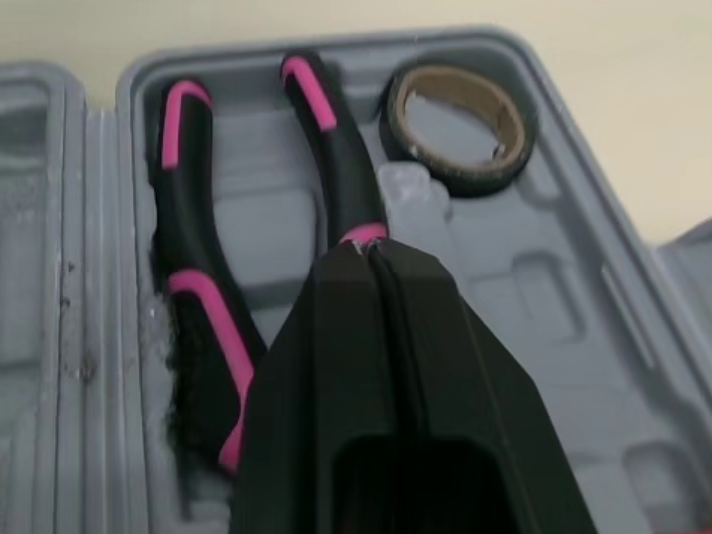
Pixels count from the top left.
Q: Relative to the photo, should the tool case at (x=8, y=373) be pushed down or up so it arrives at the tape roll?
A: up
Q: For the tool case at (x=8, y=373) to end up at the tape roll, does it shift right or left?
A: right
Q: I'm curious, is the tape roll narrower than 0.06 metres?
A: yes
